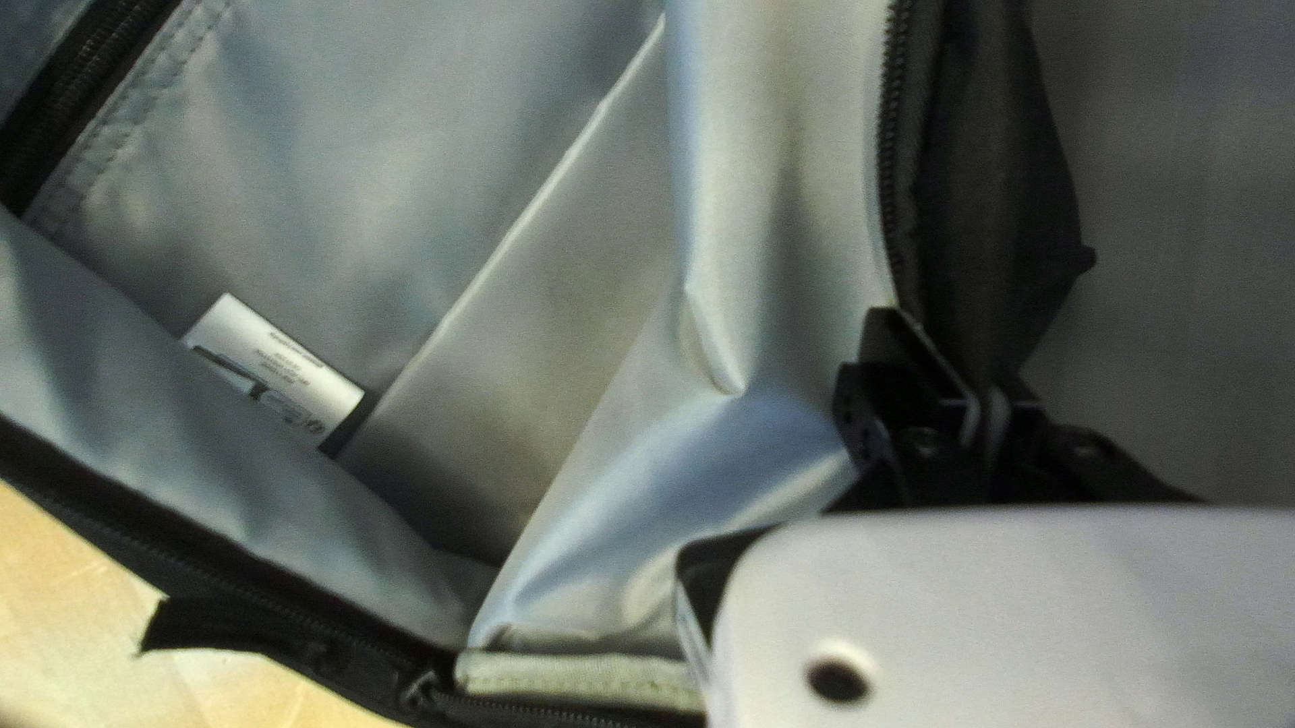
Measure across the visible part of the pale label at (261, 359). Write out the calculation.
True size ≈ 5.1 cm
Endpoints: (202, 316), (344, 421)
Apparent size = √((344 - 202)² + (421 - 316)²) = 177 px
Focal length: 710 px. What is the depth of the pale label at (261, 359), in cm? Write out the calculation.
Distance = focal length · true size / apparent size = 710 · 5.1 / 177 = 20.5 cm
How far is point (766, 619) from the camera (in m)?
0.08
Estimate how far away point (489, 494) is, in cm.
24.7
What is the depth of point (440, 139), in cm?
21.5
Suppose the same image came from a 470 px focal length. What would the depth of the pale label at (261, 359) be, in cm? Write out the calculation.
Distance = focal length · true size / apparent size = 470 · 5.1 / 177 = 13.5 cm
